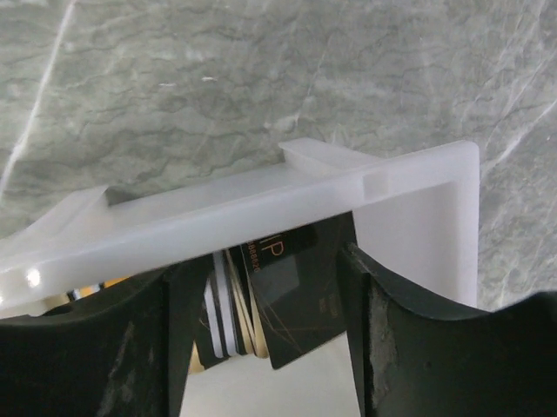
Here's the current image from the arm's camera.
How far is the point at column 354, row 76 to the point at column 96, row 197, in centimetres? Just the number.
12.6
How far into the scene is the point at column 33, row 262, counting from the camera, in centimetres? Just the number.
7.5
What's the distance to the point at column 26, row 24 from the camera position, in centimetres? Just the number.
12.4
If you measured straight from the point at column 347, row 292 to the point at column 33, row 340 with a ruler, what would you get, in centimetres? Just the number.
7.6
